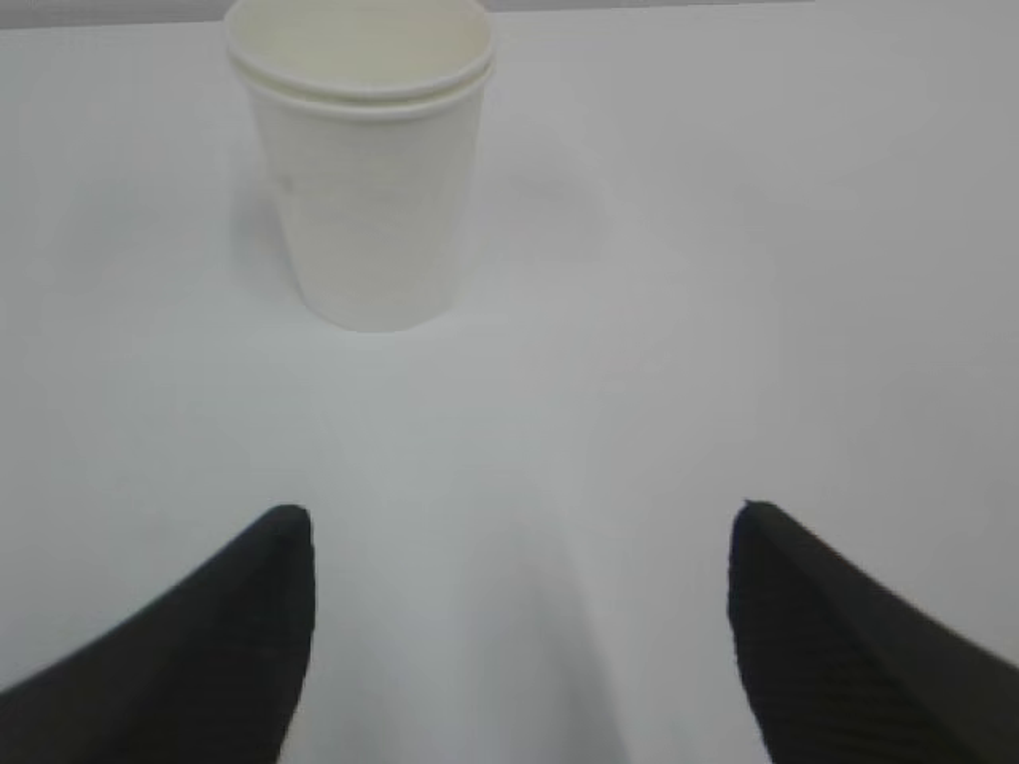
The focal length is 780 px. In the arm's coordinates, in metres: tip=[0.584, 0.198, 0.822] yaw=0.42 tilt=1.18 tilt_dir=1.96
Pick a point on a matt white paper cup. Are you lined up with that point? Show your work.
Matt white paper cup: pixel (366, 88)
Spot straight below the gripper: (494, 726)
Gap right in the image ≈ -0.039 m
Gap up in the image ≈ 0.112 m
Image right, in the arm's axes = (cos(yaw), sin(yaw)) = (cos(0.42), sin(0.42)) = (0.913, 0.408)
Image up, in the arm's axes = (-sin(yaw), cos(yaw)) = (-0.408, 0.913)
Move = gap right × image right + gap up × image up = -0.039 × (0.913, 0.408) + 0.112 × (-0.408, 0.913) = (-0.081, 0.086) m
Goal = tip + move = (0.584, 0.198) + (-0.081, 0.086) = (0.503, 0.284) m
Length of the move = √((-0.081)² + 0.086²) = 0.118 m
Lined up (within 0.02 m)? 0.118 ≥ 0.02, so no
